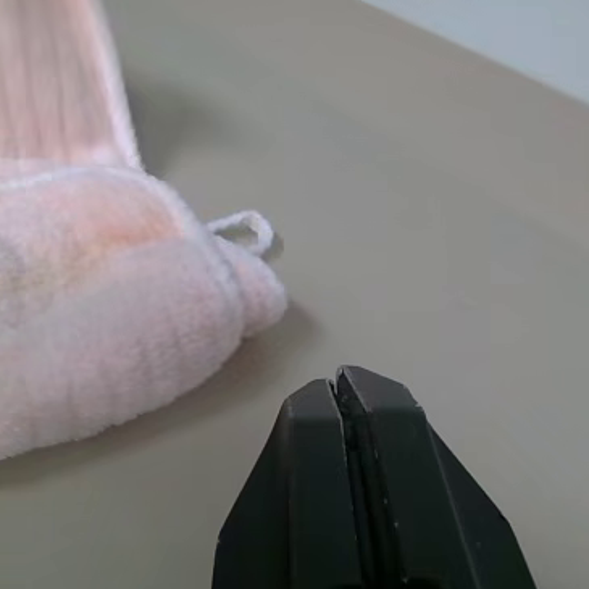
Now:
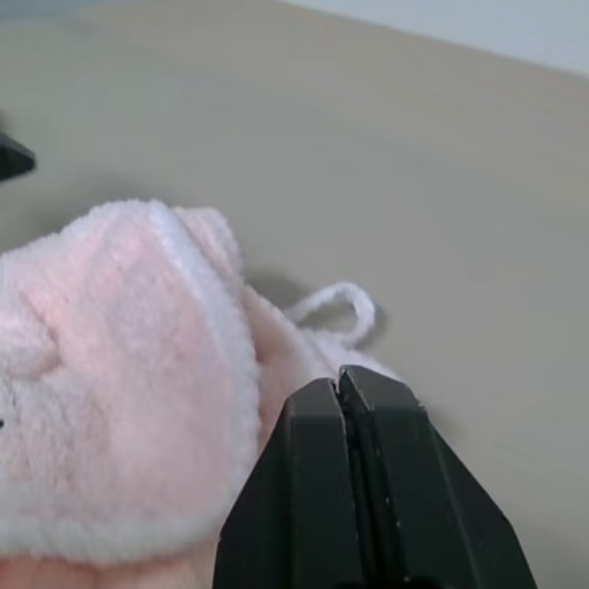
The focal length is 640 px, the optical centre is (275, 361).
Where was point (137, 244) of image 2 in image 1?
moved
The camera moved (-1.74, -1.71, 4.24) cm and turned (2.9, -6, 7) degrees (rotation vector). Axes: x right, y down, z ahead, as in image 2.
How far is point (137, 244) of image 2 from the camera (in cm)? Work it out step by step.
Same point in image 1: it moved, so can't triangulate
Depth by eye: about 19.9 cm
